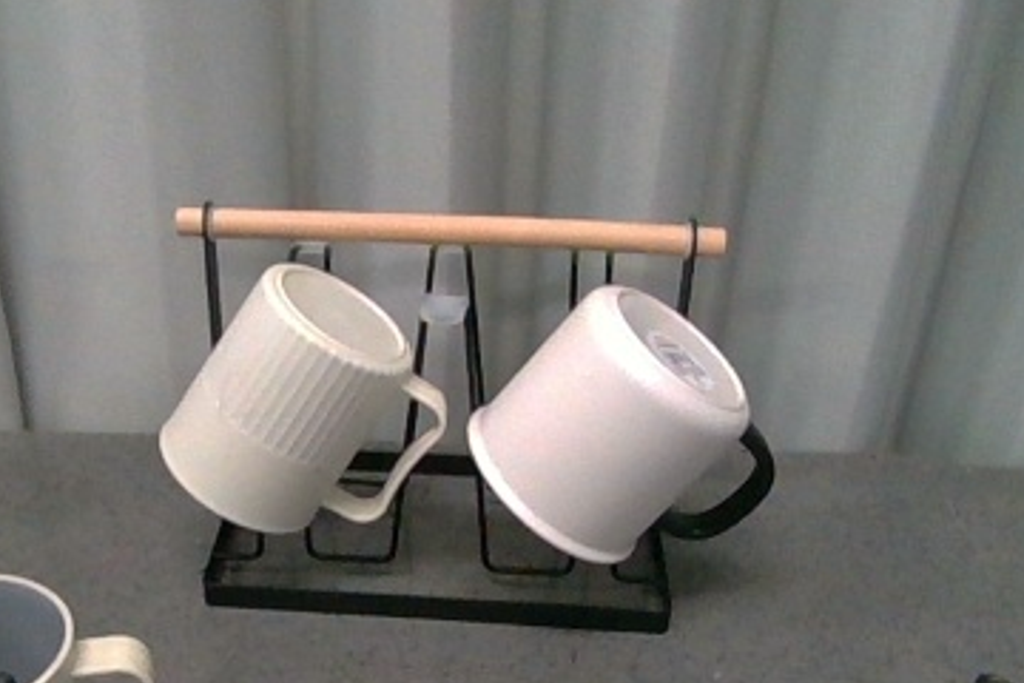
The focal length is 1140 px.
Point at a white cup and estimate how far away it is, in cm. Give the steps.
Position in the image: (618, 414)
Endpoints: (537, 535), (718, 353)
Size in pixels = √((718 - 537)² + (535 - 353)²) = 257 px
Physical size ≈ 11.2 cm
Distance from the camera = focal length · physical size / size in pixels = 1140 · 11.2 / 257 = 49.7 cm
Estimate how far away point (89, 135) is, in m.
0.616
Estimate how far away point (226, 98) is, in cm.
60.1
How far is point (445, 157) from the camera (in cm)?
60.5
